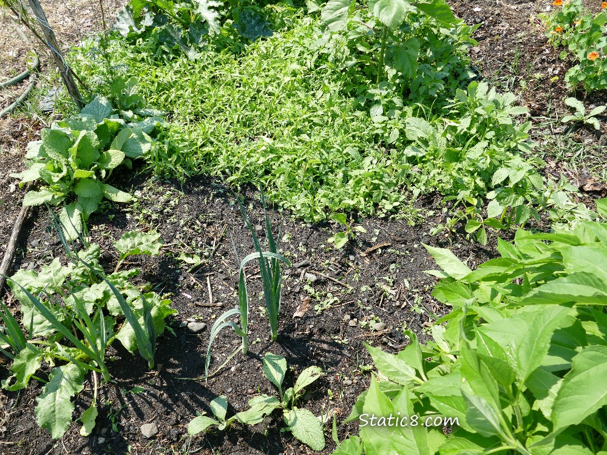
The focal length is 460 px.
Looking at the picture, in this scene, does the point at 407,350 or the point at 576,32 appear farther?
the point at 576,32

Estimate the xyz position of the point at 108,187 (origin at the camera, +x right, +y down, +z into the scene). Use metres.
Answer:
(-1.25, -0.25, 2.95)

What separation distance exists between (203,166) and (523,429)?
100 inches

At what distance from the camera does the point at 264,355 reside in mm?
2251

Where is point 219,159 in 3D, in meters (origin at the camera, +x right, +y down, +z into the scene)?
(-0.57, -0.46, 3.14)

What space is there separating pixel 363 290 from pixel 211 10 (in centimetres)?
289

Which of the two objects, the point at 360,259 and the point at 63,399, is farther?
the point at 360,259

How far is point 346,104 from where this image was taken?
3401 millimetres

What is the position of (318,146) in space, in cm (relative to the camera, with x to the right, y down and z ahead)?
(10, -54, 313)

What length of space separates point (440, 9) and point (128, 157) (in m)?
2.27

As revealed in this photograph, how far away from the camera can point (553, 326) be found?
39.1 inches

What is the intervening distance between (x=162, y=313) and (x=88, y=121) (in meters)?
1.56

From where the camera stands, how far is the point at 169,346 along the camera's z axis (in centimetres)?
232

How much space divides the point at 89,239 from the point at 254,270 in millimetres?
1040

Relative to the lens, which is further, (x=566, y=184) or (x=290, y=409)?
(x=566, y=184)

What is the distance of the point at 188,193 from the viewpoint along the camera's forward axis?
304 cm

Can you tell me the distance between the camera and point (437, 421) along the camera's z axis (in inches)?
50.0

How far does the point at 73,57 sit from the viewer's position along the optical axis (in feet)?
12.5

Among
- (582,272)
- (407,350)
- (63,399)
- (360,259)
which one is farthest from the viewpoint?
(360,259)

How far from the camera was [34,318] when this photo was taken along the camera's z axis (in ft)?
7.50

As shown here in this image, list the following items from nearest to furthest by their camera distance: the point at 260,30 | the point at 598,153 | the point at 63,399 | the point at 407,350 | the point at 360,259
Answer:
the point at 407,350
the point at 63,399
the point at 360,259
the point at 598,153
the point at 260,30

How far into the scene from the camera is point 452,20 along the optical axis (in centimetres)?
303

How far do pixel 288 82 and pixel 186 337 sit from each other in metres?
2.16
